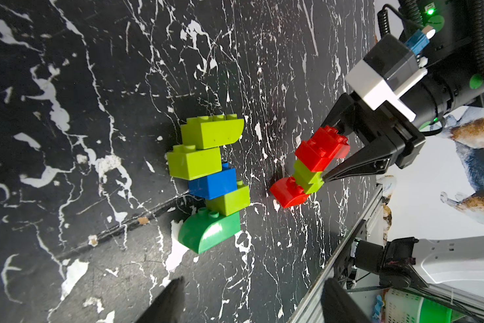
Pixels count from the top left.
The lateral offset of the lime green brick at (x=217, y=130) from the gripper fingertips is 3.0 centimetres to the left.
The forward distance from the fingertips along the approach axis to the blue block at (x=210, y=186) is 8.9 centimetres.
The gripper, to aim squarely at the lime green brick at (x=217, y=130), must move in the image up.
To bring the tool in line with the blue block at (x=210, y=186), nudge it left.
The forward offset of the lime green brick at (x=217, y=130) from the gripper's fingertips along the gripper's pointing direction is 10.8 centimetres.
